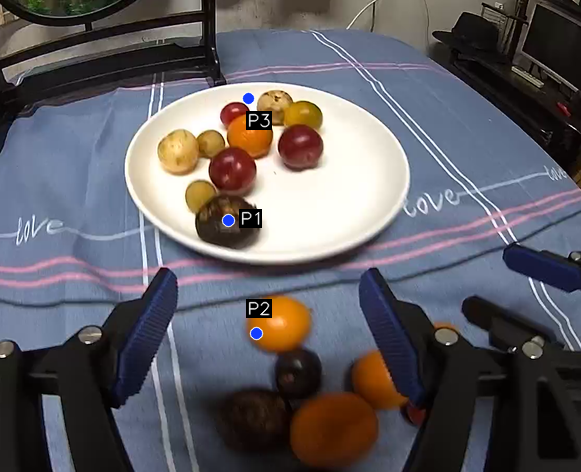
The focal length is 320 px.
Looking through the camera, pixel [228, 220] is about 21.3 cm away.
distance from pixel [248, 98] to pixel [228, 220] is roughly 19.6 cm
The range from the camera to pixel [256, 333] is 18.0 cm.
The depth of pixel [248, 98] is 34.3 cm.
